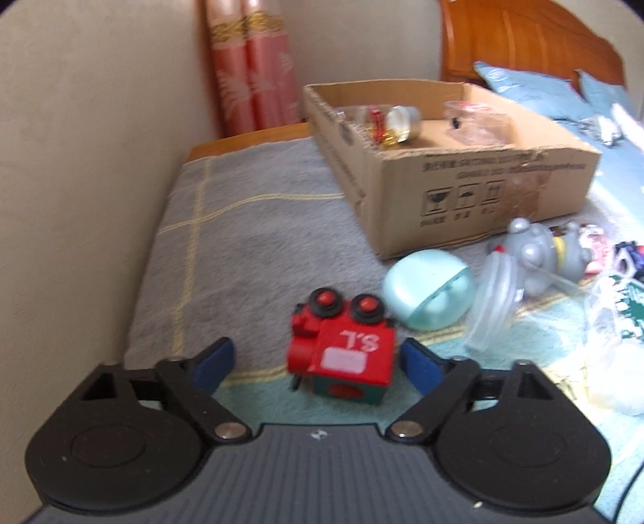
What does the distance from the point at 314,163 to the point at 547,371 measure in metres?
0.280

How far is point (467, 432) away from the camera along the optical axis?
0.055m

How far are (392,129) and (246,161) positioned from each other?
0.542 feet

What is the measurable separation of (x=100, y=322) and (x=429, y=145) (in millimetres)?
355

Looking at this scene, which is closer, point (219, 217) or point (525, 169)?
point (525, 169)

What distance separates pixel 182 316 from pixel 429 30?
5.048ft

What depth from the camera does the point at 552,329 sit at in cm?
15.0

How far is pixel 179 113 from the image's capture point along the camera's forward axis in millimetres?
371

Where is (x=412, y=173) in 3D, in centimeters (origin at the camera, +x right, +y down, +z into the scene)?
(5.1, -5.4, 15.5)

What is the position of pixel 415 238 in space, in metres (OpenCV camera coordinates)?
(0.064, -0.022, 0.192)

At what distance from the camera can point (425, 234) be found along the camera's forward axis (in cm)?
19.2

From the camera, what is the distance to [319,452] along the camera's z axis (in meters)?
0.054

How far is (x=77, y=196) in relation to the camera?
0.486 ft

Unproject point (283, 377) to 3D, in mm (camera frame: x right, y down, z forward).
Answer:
(-19, 56, 151)

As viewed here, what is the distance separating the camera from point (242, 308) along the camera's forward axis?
0.183 m

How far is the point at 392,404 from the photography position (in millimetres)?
137

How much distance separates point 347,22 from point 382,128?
116.7cm

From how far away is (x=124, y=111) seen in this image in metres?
0.213

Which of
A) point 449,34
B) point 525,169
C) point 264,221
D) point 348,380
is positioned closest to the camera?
point 348,380

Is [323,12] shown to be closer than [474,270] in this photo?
No

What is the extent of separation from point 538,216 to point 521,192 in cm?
5.0

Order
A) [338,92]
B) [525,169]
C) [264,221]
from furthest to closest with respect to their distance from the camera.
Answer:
[338,92] > [264,221] > [525,169]

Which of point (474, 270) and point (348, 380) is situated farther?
point (474, 270)
